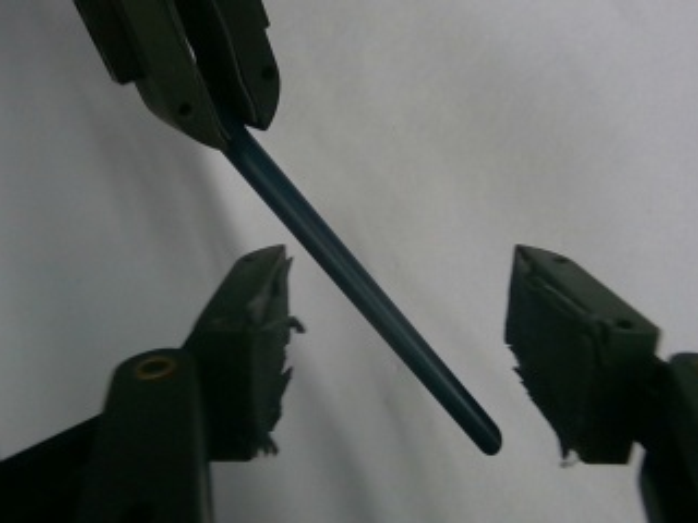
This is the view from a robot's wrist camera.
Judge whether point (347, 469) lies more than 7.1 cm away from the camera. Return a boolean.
True

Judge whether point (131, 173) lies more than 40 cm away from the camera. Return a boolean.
False

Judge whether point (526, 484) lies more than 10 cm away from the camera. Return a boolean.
True

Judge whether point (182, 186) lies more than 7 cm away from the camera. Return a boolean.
True

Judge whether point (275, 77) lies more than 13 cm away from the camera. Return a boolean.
False

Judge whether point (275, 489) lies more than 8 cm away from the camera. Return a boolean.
True

